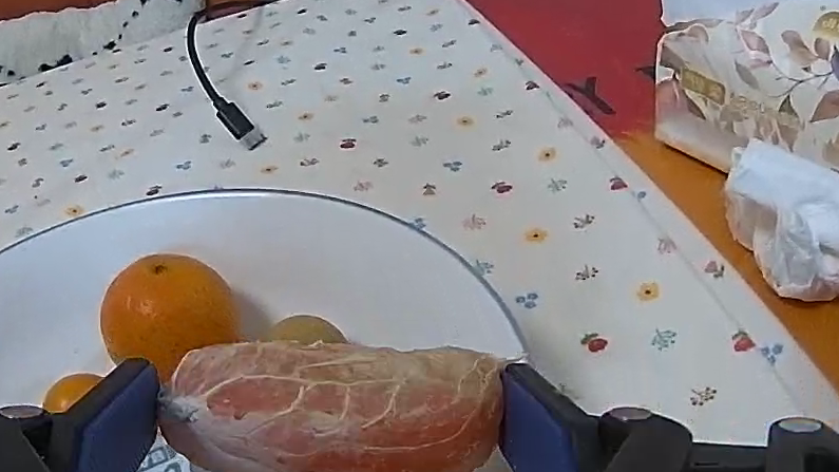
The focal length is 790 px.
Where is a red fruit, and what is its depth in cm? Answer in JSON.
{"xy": [328, 416], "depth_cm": 11.5}
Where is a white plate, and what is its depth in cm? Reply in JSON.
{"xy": [12, 326], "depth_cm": 24.2}
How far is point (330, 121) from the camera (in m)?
0.369
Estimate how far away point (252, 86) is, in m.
0.414
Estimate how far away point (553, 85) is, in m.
0.367
